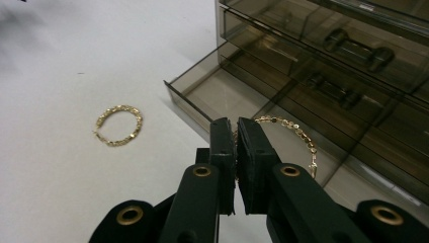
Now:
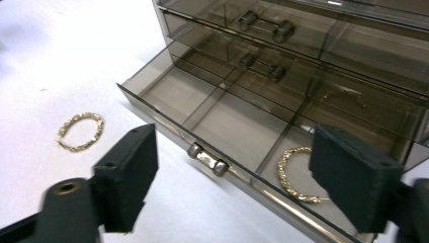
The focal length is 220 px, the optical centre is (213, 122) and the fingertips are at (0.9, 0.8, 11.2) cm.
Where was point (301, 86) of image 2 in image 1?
[374, 117]
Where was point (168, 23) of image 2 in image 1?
[226, 23]
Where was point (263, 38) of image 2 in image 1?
[348, 63]
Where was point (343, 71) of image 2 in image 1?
out of view
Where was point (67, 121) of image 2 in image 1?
[105, 112]
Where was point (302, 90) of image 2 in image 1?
[373, 121]
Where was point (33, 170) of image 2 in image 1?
[69, 160]
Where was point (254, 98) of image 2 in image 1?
[309, 117]
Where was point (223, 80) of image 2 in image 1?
[277, 93]
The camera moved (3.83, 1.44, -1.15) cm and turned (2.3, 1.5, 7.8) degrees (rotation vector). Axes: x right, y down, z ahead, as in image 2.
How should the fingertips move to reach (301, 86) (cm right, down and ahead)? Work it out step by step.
Same point in image 1: (374, 117)
Lens distortion: small
With the camera's turn undone = (374, 117) rotated by (-2.3, -1.5, -7.8) degrees = (364, 105)
Parallax in x = 364 - 301 = 63 px
Pixels from centre = 364 - 213 = 151 px
Depth = (focal length * move right - pixels from centre * move ahead) / parallax = (220 * 3.83 - 151 * (-1.15)) / 63 = (842.6 - (-173.65)) / 63 = 1016.25 / 63 = 16.1 cm
Right of the camera = (x - centre x) * depth / focal length = (301 - 213) * 16.1 / 220 = 6.4 cm
Down from the camera = (y - centre y) * depth / focal length = (86 - 122) * 16.1 / 220 = -2.6 cm
From the fingertips = (right, down, depth) - fingertips = (6.4, -2.6, 16.1) - (0.9, 0.8, 11.2) = (5.5, -3.4, 4.9) cm
Between the fingers? no
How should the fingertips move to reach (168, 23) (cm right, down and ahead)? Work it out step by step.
Same point in image 1: (226, 23)
Lens distortion: small
With the camera's turn undone = (226, 23) rotated by (-2.3, -1.5, -7.8) degrees = (207, 33)
Parallax in x = 207 - 168 = 39 px
Pixels from centre = 207 - 213 = -6 px
Depth = (focal length * move right - pixels from centre * move ahead) / parallax = (220 * 3.83 - (-6) * (-1.15)) / 39 = (842.6 - 6.9) / 39 = 835.7 / 39 = 21.4 cm
Right of the camera = (x - centre x) * depth / focal length = (168 - 213) * 21.4 / 220 = -4.4 cm
Down from the camera = (y - centre y) * depth / focal length = (23 - 122) * 21.4 / 220 = -9.6 cm
From the fingertips = (right, down, depth) - fingertips = (-4.4, -9.6, 21.4) - (0.9, 0.8, 11.2) = (-5.3, -10.4, 10.2) cm
Between the fingers? no
